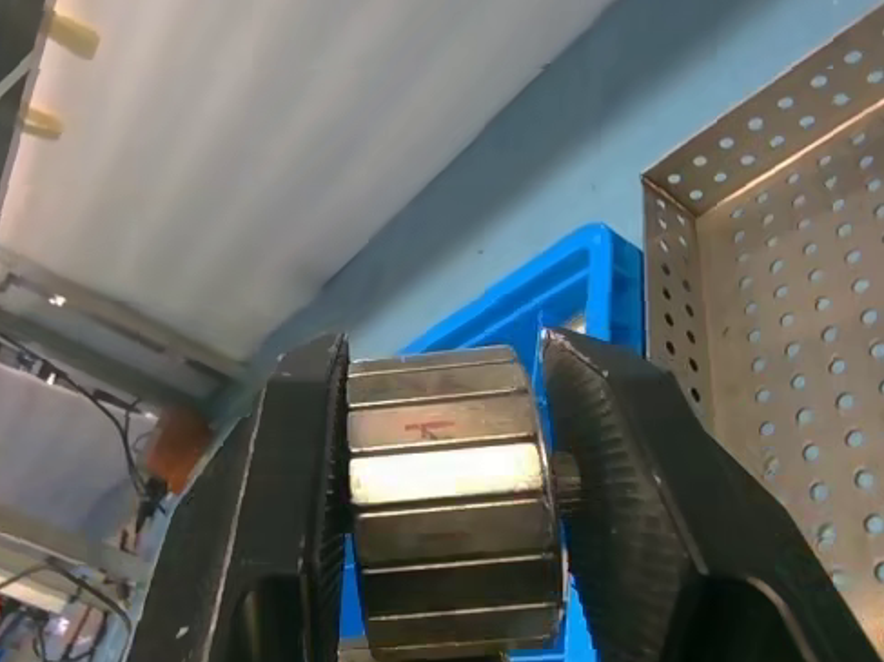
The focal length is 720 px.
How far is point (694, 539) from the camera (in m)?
0.06
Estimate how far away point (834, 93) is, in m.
0.31
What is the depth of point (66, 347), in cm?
112.1
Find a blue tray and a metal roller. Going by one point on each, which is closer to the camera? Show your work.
Blue tray: pixel (547, 291), depth: about 37.8 cm
Metal roller: pixel (454, 517), depth: about 7.8 cm
Comparison: 7.8 < 37.8
Closer: metal roller
